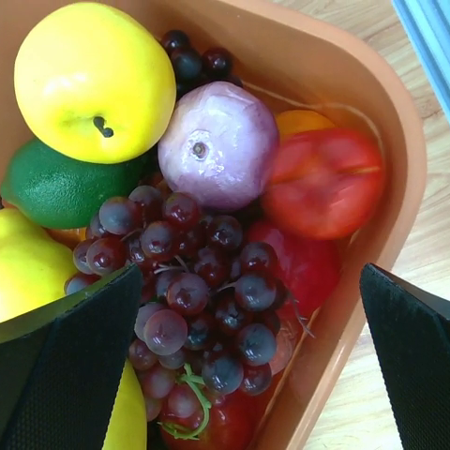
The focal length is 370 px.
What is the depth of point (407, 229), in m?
0.168
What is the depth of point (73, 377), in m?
0.093
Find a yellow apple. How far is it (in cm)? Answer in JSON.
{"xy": [96, 84], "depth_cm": 16.6}
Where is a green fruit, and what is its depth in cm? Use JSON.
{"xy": [58, 189], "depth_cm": 22.2}
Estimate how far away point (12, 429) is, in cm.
7.2
